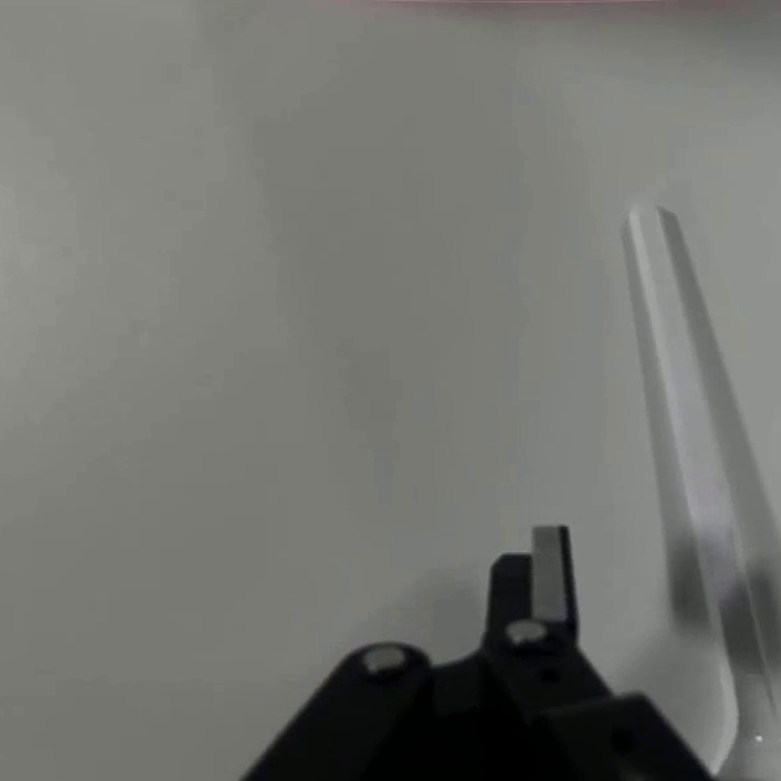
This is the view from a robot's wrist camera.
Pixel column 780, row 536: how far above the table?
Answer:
0.0 cm
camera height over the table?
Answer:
18.5 cm
